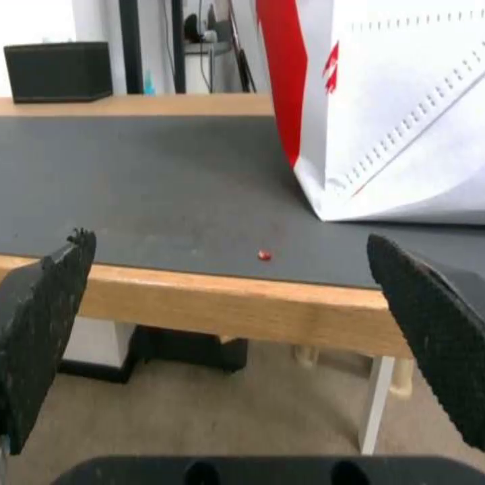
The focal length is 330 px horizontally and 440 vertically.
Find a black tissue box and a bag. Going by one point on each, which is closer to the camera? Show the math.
Black tissue box: at (69, 71), depth ≈ 73.6 cm
Bag: at (401, 96), depth ≈ 22.3 cm
Comparison: 22.3 < 73.6
Closer to the camera: bag
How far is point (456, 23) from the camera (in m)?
0.203
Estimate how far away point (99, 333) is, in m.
1.135
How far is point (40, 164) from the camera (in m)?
0.395
